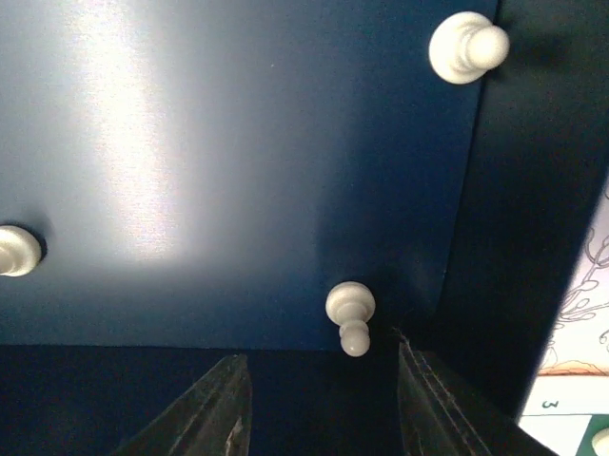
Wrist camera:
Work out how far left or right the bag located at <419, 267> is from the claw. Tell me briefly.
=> I don't see any bag in this image.
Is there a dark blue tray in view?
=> Yep
